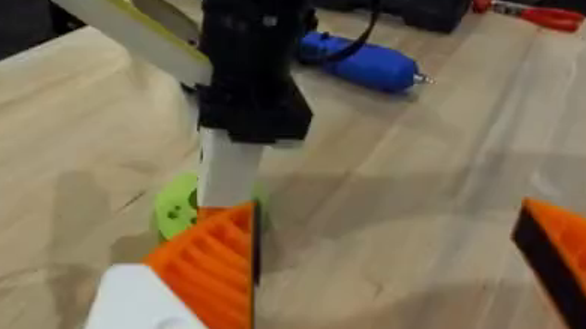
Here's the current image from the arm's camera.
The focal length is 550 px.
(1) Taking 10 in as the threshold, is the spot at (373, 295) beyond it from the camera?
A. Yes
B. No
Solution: A. Yes
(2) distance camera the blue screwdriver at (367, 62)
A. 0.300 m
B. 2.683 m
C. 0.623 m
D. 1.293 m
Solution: C. 0.623 m
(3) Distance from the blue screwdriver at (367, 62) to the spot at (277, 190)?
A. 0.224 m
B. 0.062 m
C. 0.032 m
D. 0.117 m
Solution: A. 0.224 m
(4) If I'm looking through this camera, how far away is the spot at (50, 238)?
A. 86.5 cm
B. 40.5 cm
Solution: B. 40.5 cm
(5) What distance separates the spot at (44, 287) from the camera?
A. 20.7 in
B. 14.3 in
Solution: B. 14.3 in
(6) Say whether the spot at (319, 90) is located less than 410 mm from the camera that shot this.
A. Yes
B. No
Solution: B. No
